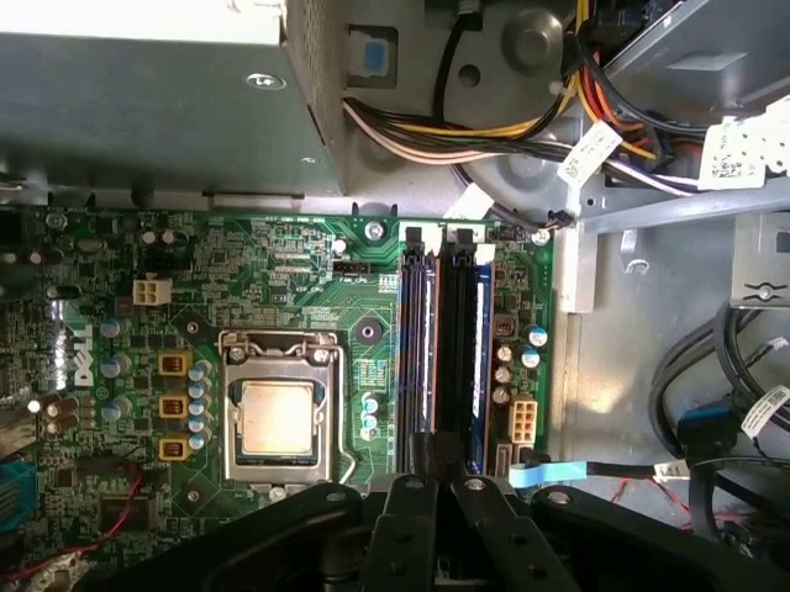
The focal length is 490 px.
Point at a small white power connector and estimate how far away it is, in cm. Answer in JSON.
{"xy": [521, 423], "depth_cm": 20.9}
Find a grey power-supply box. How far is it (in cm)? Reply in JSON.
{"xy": [137, 99], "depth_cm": 8.9}
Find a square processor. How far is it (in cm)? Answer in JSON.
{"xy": [282, 418], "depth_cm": 20.8}
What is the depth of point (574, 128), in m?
0.21
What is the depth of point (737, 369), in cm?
21.0
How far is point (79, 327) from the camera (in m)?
0.21
